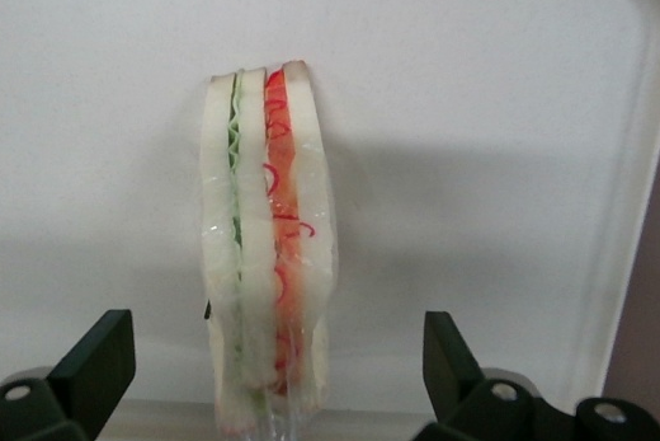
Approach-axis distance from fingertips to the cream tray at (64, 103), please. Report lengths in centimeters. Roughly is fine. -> About 8 centimeters along the axis.
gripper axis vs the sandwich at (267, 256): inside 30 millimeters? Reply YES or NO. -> YES
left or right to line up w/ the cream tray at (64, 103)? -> Left, that's it.
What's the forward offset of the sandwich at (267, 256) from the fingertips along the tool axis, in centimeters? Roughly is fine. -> 2 centimeters.
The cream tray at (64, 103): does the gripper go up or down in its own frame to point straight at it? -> It's up in the gripper's frame.
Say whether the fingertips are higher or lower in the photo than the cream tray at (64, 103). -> The fingertips are lower in the photo.
